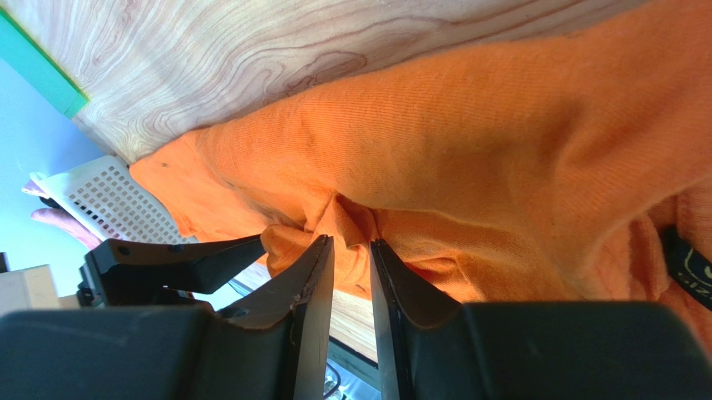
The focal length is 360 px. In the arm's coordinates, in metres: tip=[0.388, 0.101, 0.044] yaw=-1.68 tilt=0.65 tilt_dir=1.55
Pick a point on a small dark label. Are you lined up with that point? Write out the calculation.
Small dark label: pixel (688, 265)
Where the gripper would land if lowered straight down: (360, 228)
Error right in the image ≈ 0.086 m
Error up in the image ≈ 0.054 m, after correcting for the viewing angle (in raw pixels, the point is below the landing spot)
Image right, in the arm's axes = (cos(yaw), sin(yaw)) = (cos(-1.68), sin(-1.68)) = (-0.109, -0.994)
Image up, in the arm's axes = (-sin(yaw), cos(yaw)) = (0.994, -0.109)
Move = error right × image right + error up × image up = 0.086 × (-0.109, -0.994) + 0.054 × (0.994, -0.109) = (0.044, -0.091) m
Target = tip + move = (0.388, 0.101) + (0.044, -0.091) = (0.432, 0.010) m
Length of the move = √(0.044² + (-0.091)²) = 0.101 m
Lined up (within 0.02 m)? 0.101 ≥ 0.02, so no
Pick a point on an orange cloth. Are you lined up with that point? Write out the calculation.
Orange cloth: pixel (510, 156)
Where the gripper would land if lowered straight down: (360, 228)
Error right in the image ≈ 0.042 m
Error up in the image ≈ 0.078 m
Image right, in the arm's axes = (cos(yaw), sin(yaw)) = (cos(-1.68), sin(-1.68)) = (-0.109, -0.994)
Image up, in the arm's axes = (-sin(yaw), cos(yaw)) = (0.994, -0.109)
Move = error right × image right + error up × image up = 0.042 × (-0.109, -0.994) + 0.078 × (0.994, -0.109) = (0.073, -0.050) m
Target = tip + move = (0.388, 0.101) + (0.073, -0.050) = (0.461, 0.051) m
Length of the move = √(0.073² + (-0.050)²) = 0.088 m
Lined up (within 0.02 m)? 0.088 ≥ 0.02, so no
